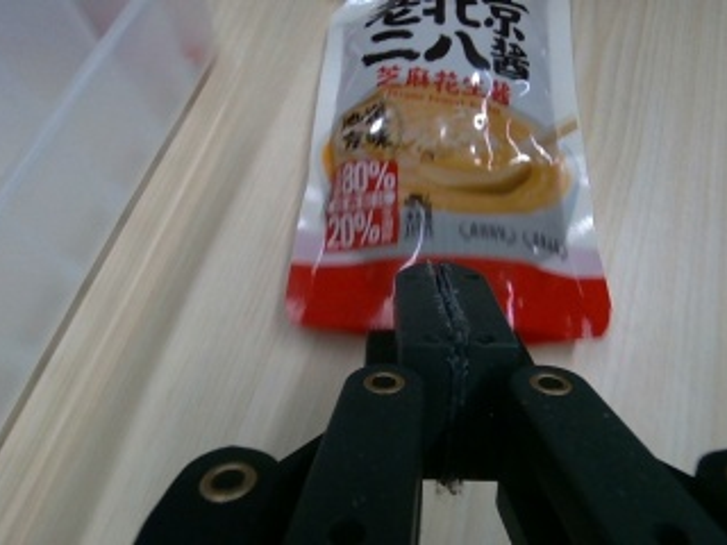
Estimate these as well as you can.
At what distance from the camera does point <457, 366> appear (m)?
Point <457, 366> appears at a camera distance of 0.074 meters.

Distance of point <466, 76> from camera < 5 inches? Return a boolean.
false

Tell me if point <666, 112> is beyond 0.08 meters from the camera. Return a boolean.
true

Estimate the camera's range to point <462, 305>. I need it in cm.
The z-distance from the camera to point <462, 305> is 8.6 centimeters.

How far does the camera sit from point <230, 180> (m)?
Looking through the camera, point <230, 180> is about 0.168 meters away.

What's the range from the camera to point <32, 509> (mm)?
In this image, the depth of point <32, 509> is roughly 132 millimeters.

